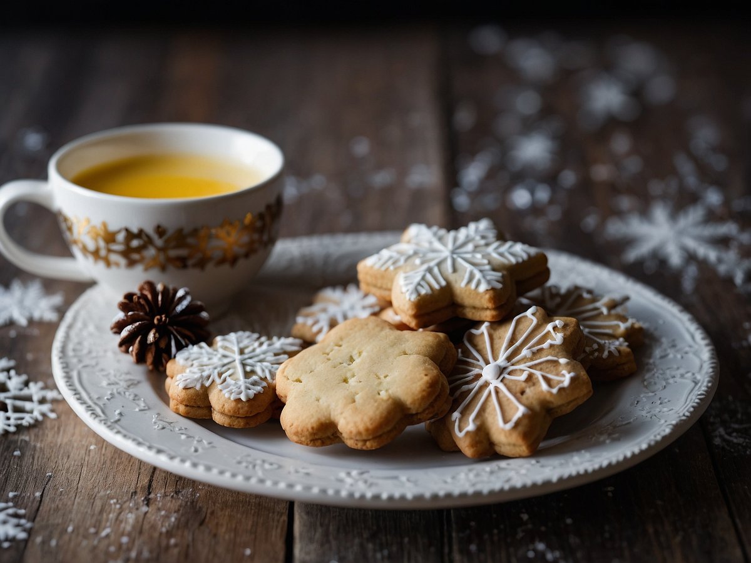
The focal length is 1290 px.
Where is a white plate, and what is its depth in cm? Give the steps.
Position in the image: (412, 453)
Edges: (61, 390), (705, 404)
Apparent size = √((705 - 61)² + (404 - 390)²) = 644 px
True size ≈ 24.6 cm
Distance from the camera = focal length × true size / apparent size = 1290 × 24.6 / 644 = 49.3 cm
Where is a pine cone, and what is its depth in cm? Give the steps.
Position in the image: (158, 323)
Edges: (112, 331), (207, 313)
Apparent size = √((207 - 112)² + (331 - 313)²) = 97 px
True size ≈ 4.0 cm
Distance from the camera = focal length × true size / apparent size = 1290 × 4.0 / 97 = 53.2 cm
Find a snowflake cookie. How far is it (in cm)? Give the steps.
Position in the image: (452, 274)
Edges: (359, 278), (548, 269)
Apparent size = √((548 - 359)² + (278 - 269)²) = 189 px
True size ≈ 7.7 cm
Distance from the camera = focal length × true size / apparent size = 1290 × 7.7 / 189 = 52.6 cm
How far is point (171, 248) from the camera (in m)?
0.56
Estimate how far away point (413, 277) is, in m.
0.52
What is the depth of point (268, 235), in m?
0.59
